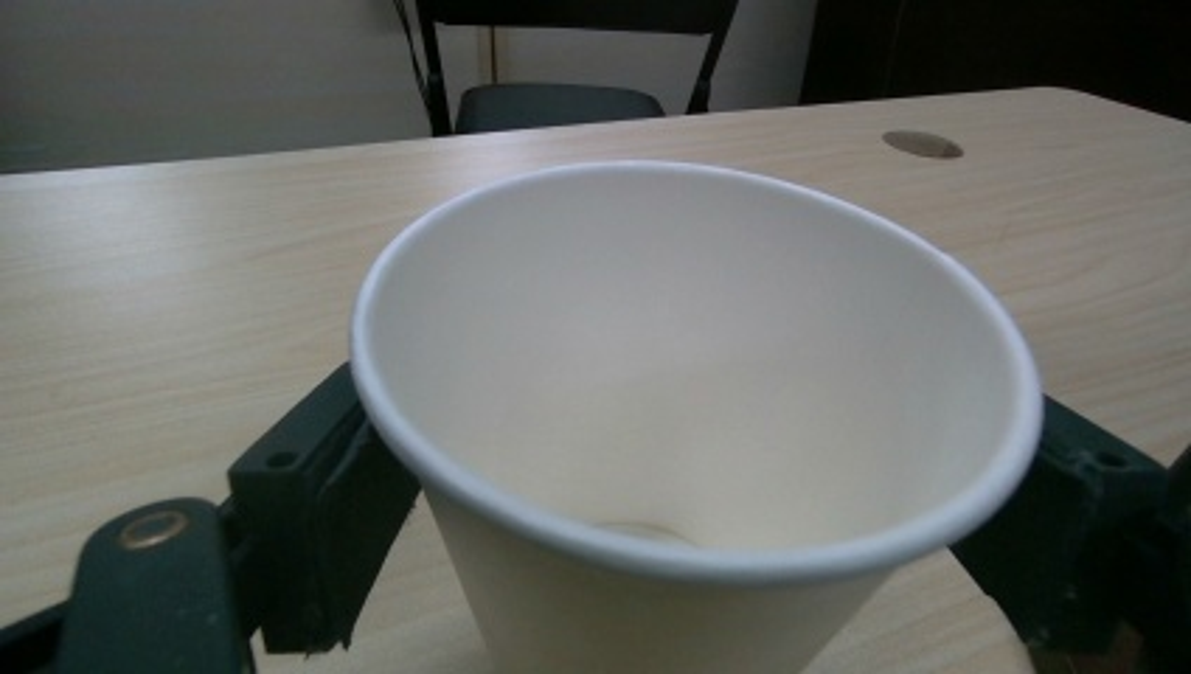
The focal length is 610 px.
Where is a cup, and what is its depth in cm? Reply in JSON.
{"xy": [700, 394], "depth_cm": 10.6}
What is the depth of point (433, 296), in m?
0.078
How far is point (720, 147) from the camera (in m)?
0.366
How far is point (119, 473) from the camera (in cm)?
15.6
